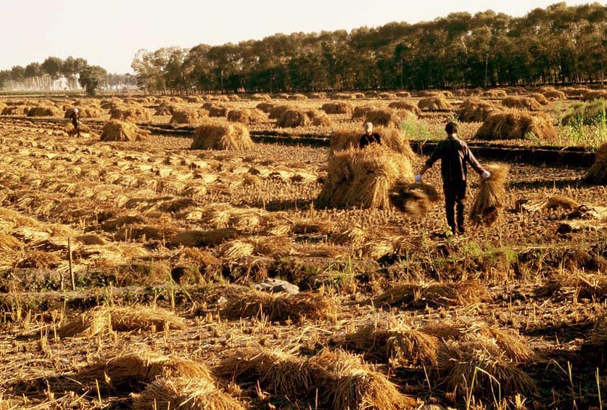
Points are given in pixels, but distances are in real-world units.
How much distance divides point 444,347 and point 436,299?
1.29 metres

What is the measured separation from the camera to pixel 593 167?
10.8 m

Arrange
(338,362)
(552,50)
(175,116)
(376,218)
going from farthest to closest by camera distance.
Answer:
(552,50), (175,116), (376,218), (338,362)

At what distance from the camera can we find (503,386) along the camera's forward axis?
3631 millimetres

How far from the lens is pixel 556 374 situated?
12.7 ft

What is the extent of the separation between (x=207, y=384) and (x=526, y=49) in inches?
2029

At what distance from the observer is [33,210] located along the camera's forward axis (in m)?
10.4

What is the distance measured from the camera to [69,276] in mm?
6297

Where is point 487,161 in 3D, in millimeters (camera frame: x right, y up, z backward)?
(4164, 984, -14375)

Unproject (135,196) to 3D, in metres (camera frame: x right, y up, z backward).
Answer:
(-2.96, 0.15, -11.17)

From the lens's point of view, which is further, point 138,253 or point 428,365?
point 138,253

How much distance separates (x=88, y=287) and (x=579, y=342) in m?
4.38

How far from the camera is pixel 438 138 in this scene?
1714cm

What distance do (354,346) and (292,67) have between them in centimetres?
6847

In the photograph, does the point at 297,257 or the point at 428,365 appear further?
the point at 297,257

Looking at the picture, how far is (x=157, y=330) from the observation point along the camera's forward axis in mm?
4953

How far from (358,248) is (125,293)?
8.90 feet

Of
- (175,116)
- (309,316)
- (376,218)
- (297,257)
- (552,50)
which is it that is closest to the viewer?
(309,316)

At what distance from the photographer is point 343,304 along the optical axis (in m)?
5.55

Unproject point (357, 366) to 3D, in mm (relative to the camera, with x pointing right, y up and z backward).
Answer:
(317, -956, -3758)

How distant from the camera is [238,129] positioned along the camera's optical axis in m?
20.2

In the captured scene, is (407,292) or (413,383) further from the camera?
(407,292)

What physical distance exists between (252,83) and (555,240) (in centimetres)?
6925
